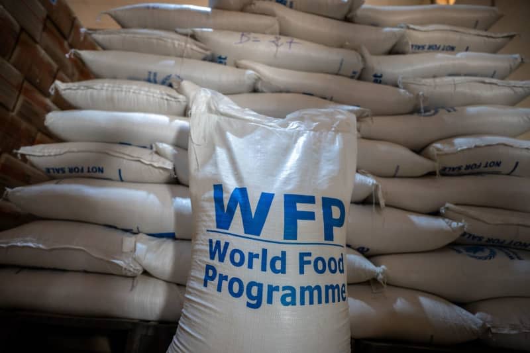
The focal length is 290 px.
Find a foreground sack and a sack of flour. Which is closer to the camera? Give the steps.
Foreground sack: at (267, 229), depth ≈ 80.3 cm
Sack of flour: at (110, 204), depth ≈ 111.9 cm
Depths: 80.3 < 111.9
Answer: foreground sack
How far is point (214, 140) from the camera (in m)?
0.918
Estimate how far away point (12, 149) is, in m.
1.347
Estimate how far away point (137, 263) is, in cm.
106.1
